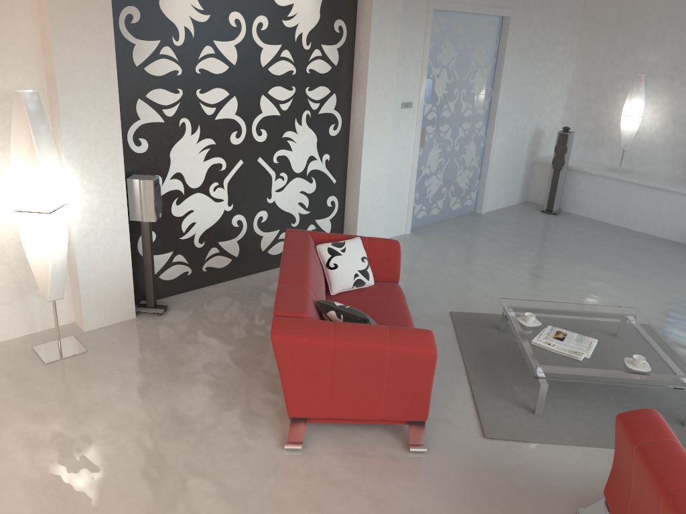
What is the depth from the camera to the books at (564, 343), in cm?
409.6
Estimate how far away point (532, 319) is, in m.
4.324
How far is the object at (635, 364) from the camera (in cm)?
385.9
